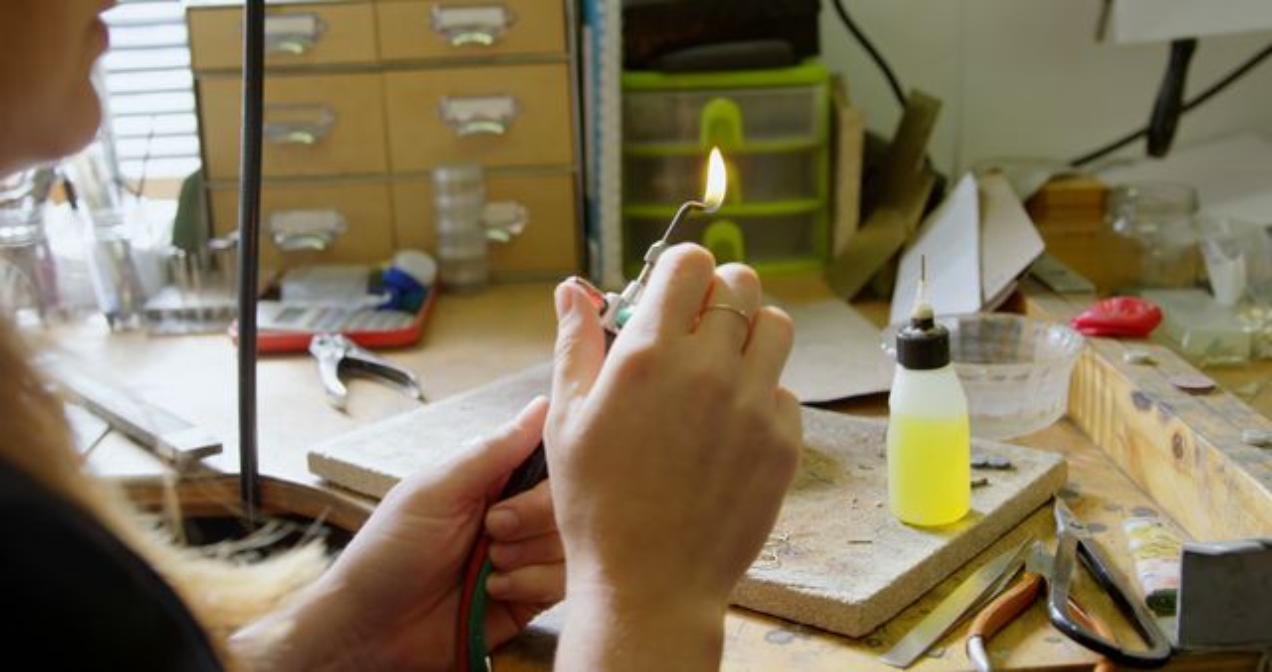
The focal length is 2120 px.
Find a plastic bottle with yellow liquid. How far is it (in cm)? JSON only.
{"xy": [927, 426], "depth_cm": 103.0}
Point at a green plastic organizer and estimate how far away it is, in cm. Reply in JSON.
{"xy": [754, 160], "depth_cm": 157.5}
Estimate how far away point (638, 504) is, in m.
0.88
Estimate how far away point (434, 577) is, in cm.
101.0
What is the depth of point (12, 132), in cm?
79.8
